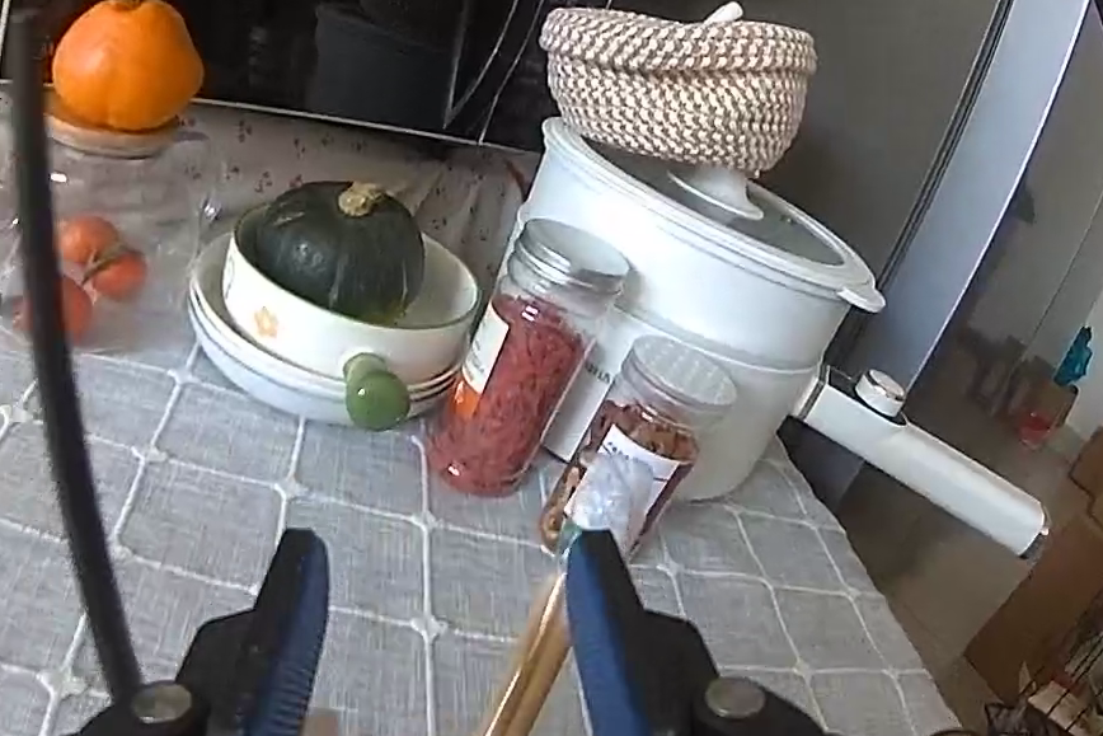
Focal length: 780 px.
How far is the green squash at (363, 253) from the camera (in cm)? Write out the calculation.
Actual size ~ 9.8 cm
Edge pixels: (267, 206), (422, 283)
Apparent size = sqrt((422 - 267)**2 + (283 - 206)**2) = 173 px
Distance = focal length * actual size / apparent size = 780 * 9.8 / 173 = 44.2 cm
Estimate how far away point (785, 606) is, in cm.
41.9
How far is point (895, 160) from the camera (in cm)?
55.9
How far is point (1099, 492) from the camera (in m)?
0.813
